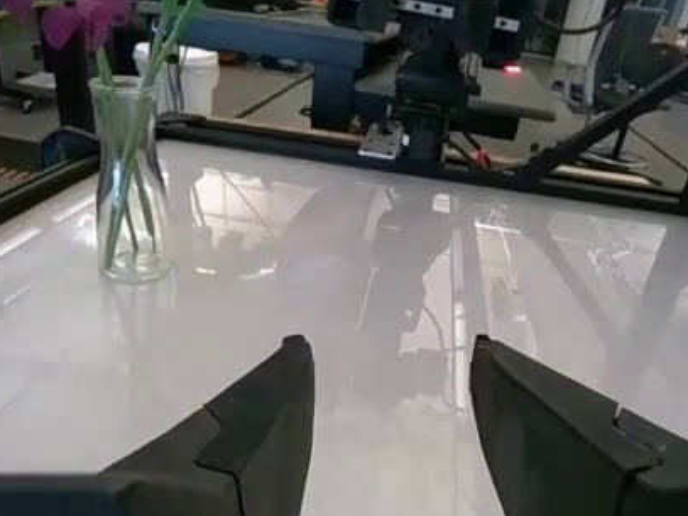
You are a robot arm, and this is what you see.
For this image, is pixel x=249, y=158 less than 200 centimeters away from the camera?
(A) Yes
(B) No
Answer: A
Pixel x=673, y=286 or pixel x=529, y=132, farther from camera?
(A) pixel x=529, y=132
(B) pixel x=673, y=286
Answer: A
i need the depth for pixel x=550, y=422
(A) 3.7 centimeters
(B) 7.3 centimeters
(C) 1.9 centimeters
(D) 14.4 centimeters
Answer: B
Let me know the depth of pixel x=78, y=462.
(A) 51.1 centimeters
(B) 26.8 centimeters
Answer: B
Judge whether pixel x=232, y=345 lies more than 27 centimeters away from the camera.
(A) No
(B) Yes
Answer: B
